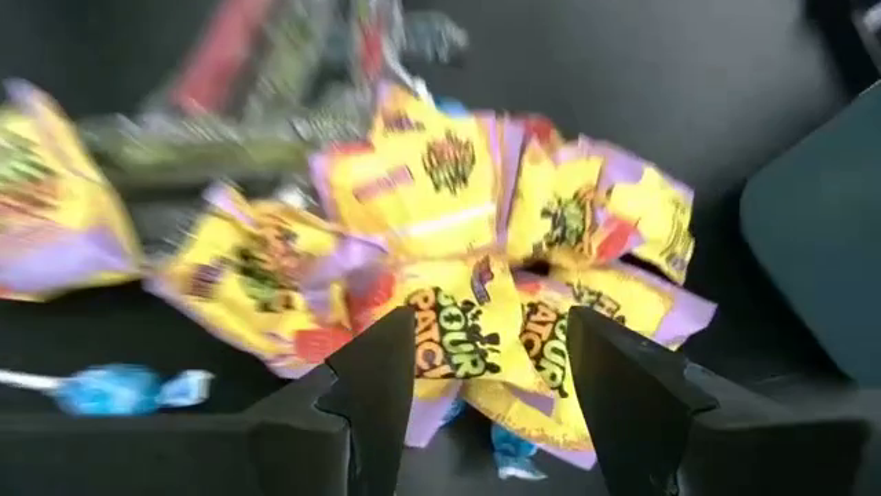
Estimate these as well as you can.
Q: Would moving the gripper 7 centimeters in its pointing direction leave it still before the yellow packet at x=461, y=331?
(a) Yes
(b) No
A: b
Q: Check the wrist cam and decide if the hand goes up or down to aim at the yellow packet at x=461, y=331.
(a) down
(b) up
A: a
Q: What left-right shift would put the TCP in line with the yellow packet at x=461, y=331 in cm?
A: 0.6 centimeters left.
